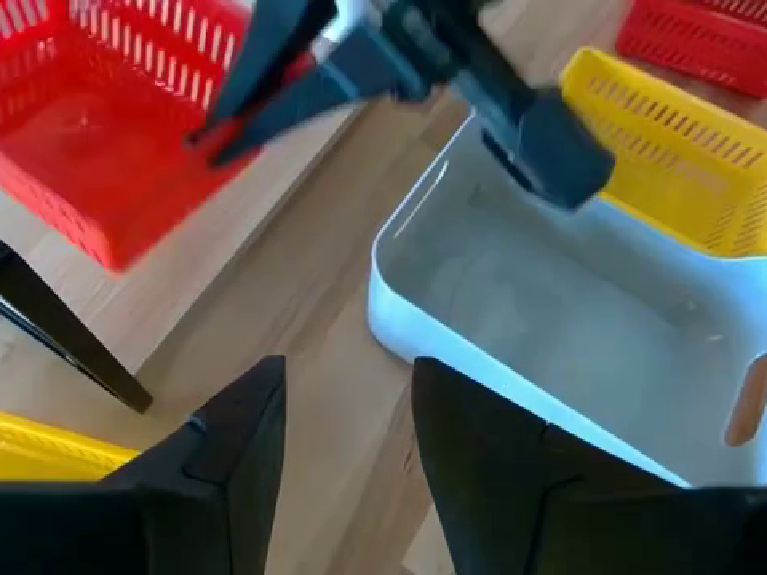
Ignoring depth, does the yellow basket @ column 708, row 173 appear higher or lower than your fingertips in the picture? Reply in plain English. The yellow basket @ column 708, row 173 is higher in the picture.
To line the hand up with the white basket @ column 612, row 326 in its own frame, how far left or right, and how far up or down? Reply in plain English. In the gripper's own frame, pointing the fingers straight at the white basket @ column 612, row 326 calls for a shift of 17.9 centimetres to the right and 7.6 centimetres down.
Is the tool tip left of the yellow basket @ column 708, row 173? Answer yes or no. yes
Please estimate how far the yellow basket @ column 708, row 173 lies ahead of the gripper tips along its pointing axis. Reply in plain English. Along the tool axis, the yellow basket @ column 708, row 173 sits beyond the tool tip by 26.9 centimetres.
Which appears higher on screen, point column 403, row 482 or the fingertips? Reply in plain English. In the camera image, the fingertips appear higher than point column 403, row 482.
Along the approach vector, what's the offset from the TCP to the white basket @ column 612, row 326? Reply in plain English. Moving straight along its axis, the tool tip reaches the level of the white basket @ column 612, row 326 after 20.3 centimetres.
